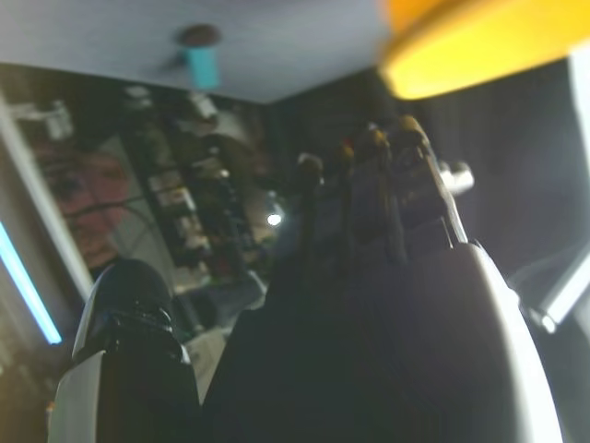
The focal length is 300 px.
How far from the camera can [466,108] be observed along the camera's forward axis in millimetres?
766

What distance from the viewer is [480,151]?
76.4 cm

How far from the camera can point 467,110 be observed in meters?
0.766

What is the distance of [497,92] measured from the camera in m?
0.719

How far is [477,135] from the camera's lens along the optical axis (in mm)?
761
